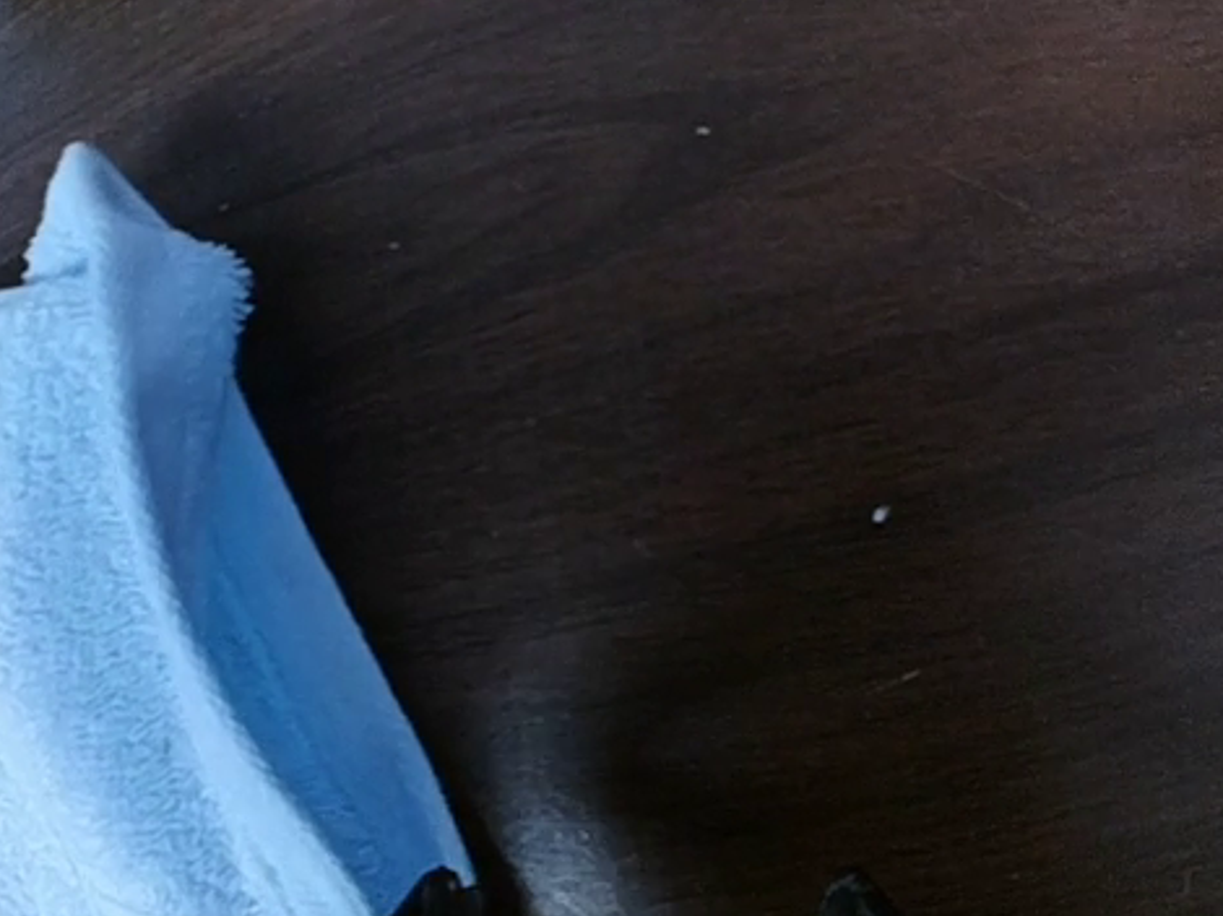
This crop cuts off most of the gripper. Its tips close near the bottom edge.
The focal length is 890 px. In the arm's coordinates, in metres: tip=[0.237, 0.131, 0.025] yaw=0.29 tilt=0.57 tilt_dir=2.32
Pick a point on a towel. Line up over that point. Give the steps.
Towel: at (110, 789)
Spot straight below the gripper: (678, 862)
Offset right in the picture ~ -0.076 m
Offset up in the picture ~ 0.006 m
Picture right, in the arm's axes = (cos(yaw), sin(yaw)) = (cos(0.29), sin(0.29)) = (0.958, 0.286)
Picture up, in the arm's axes = (-sin(yaw), cos(yaw)) = (-0.286, 0.958)
Move = offset right * picture right + offset up * picture up = -0.076 * (0.958, 0.286) + 0.006 * (-0.286, 0.958) = (-0.075, -0.016) m
Target = tip + move = (0.237, 0.131) + (-0.075, -0.016) = (0.162, 0.115) m
Length of the move = sqrt((-0.075)**2 + (-0.016)**2) = 0.077 m
Lined up to begin with (within 0.02 m)? 0.077 >= 0.02, so no
